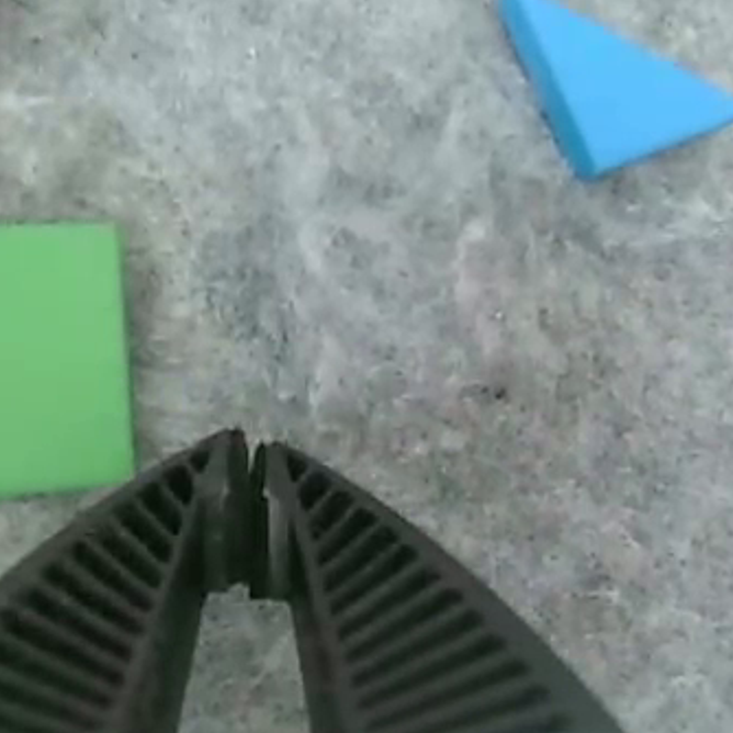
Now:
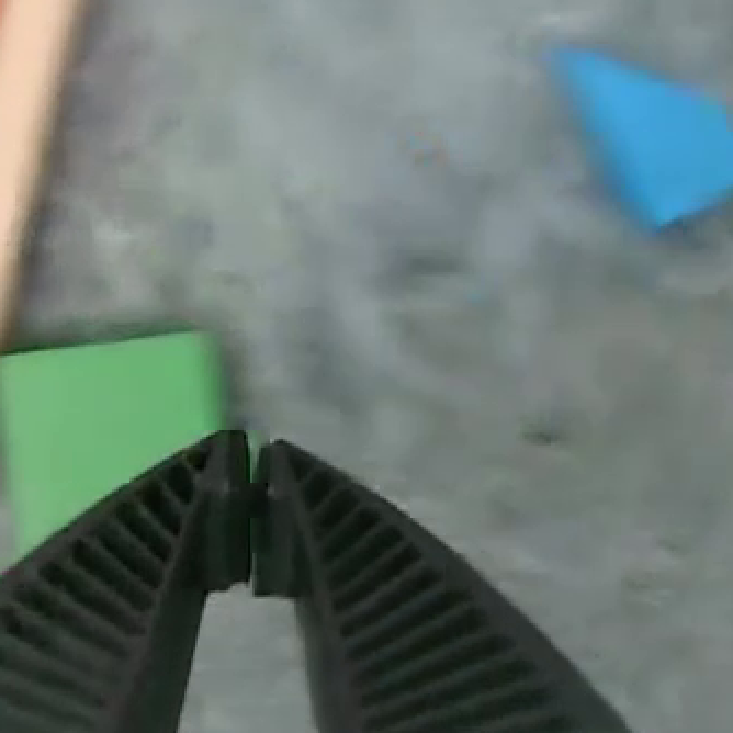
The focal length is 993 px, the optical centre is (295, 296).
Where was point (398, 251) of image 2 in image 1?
[333, 178]
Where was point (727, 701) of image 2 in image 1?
[708, 725]
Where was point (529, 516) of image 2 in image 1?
[482, 491]
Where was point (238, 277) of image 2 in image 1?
[151, 191]
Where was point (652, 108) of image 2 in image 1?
[588, 49]
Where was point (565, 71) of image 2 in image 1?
[497, 17]
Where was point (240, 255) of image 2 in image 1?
[155, 166]
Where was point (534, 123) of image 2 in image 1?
[469, 64]
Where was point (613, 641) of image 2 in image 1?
[581, 649]
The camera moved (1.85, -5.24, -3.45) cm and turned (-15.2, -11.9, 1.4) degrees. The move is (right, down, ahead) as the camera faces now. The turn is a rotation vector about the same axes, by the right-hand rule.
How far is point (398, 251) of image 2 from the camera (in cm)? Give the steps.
Match in image 1: (333, 178)
Lens distortion: small
Corrected for the turn = (333, 178) rotated by (15.2, 11.9, -1.4) degrees = (549, -118)
Parallax in y = -118 − 251 = -369 px
Pixels from centre = -118 − 296 = -414 px
Depth = (focal length × move down − pixels from centre × move ahead) / parallax = (993 × (-5.24) − (-414) × (-3.45)) / (-369) = (-5203.32 − 1428.3) / (-369) = -6631.62 / (-369) = 18.0 cm
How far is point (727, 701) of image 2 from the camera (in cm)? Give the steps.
Match in image 1: (708, 725)
Lens distortion: small
Corrected for the turn = (708, 725) rotated by (15.2, 11.9, -1.4) degrees = (940, 455)
Parallax in y = 455 − 701 = -246 px
Pixels from centre = 455 − 296 = 159 px
Depth = (focal length × move down − pixels from centre × move ahead) / parallax = (993 × (-5.24) − 159 × (-3.45)) / (-246) = (-5203.32 − (-548.55)) / (-246) = -4654.77 / (-246) = 18.9 cm
